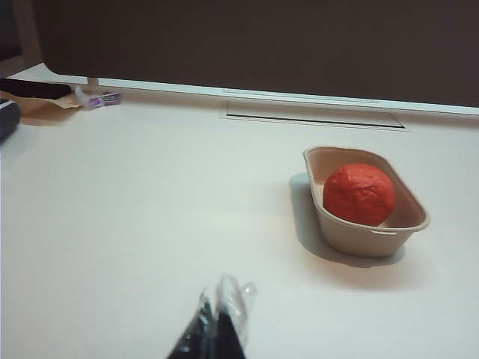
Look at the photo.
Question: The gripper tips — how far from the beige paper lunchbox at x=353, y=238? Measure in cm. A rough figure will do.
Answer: Right now, the beige paper lunchbox at x=353, y=238 is 26 cm from the gripper tips.

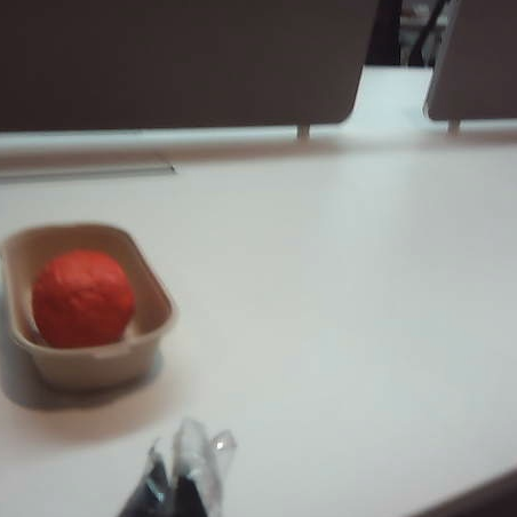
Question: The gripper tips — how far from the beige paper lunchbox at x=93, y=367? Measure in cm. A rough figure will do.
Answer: Right now, the beige paper lunchbox at x=93, y=367 is 26 cm from the gripper tips.

